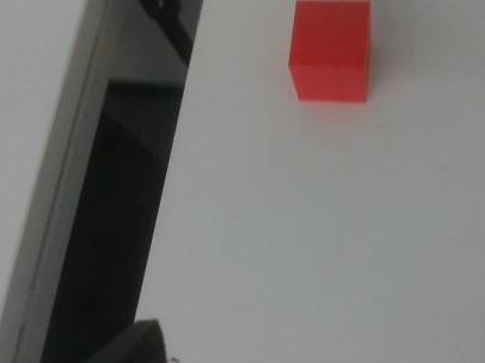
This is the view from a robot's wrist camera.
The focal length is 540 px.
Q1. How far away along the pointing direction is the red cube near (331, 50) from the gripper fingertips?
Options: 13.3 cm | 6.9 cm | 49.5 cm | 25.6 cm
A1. 25.6 cm

